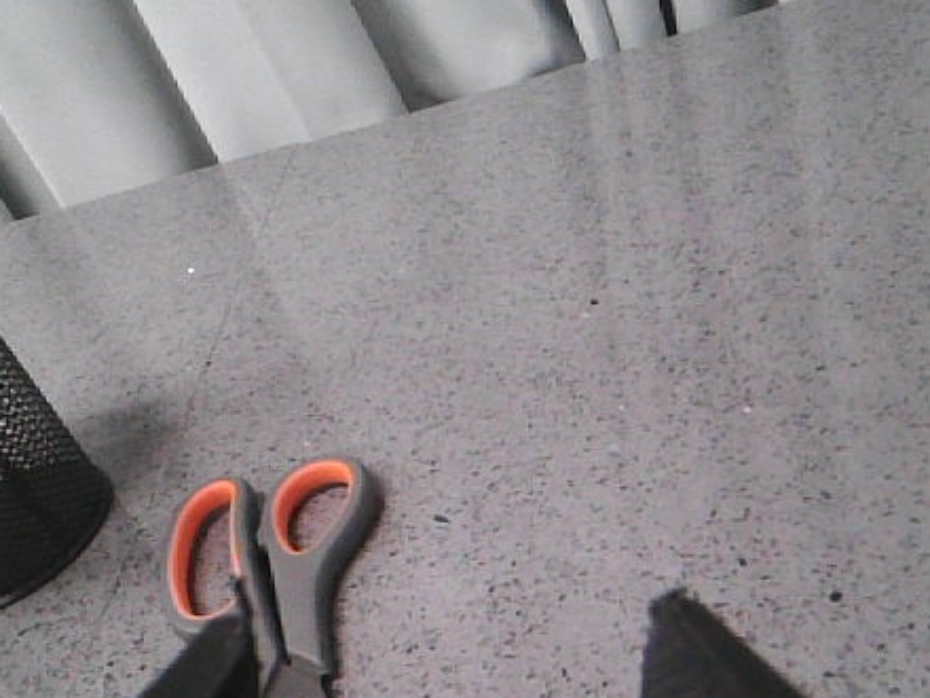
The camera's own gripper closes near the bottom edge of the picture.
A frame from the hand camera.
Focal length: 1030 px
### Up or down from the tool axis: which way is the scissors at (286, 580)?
Shift down.

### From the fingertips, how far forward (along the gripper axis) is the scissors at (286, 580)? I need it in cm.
That'd be 19.0 centimetres.

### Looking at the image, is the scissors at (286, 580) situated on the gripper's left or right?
It's left for the scissors at (286, 580).

